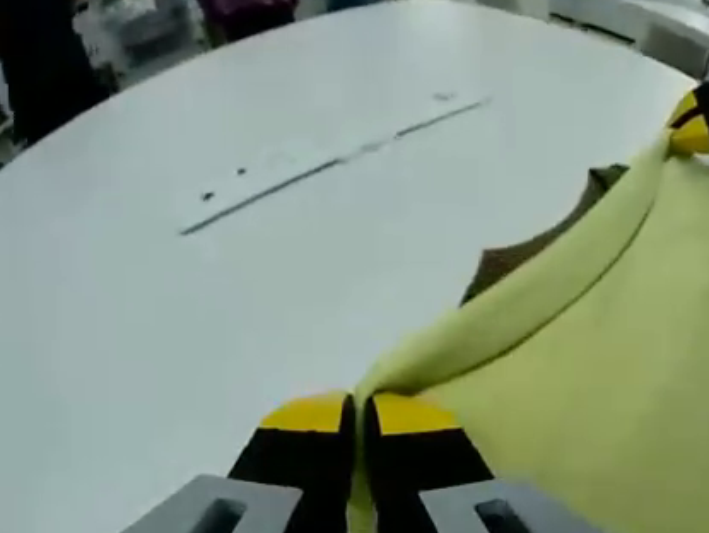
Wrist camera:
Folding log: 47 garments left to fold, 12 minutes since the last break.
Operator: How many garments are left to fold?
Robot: 47 garments
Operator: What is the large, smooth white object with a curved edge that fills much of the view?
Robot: It is a white table.
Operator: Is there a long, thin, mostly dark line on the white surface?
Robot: Yes, a long, thin, mostly dark line runs across the white surface.
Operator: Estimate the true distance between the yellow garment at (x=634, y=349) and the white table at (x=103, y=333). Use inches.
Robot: 10.9 inches.
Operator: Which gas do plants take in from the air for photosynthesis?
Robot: Carbon dioxide
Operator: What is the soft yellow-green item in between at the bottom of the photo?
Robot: The yellow-green fabric is between the gripper's two black and yellow fingertips.
